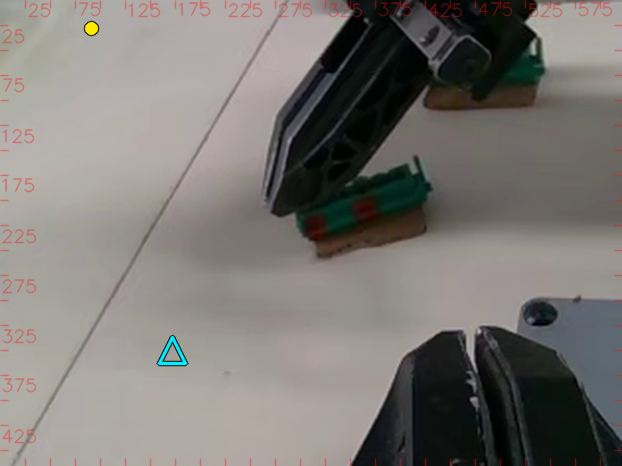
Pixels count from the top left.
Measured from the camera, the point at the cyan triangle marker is 276 mm away.
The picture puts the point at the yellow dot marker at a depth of 419 mm.
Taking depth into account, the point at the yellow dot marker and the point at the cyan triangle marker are 214 mm apart.
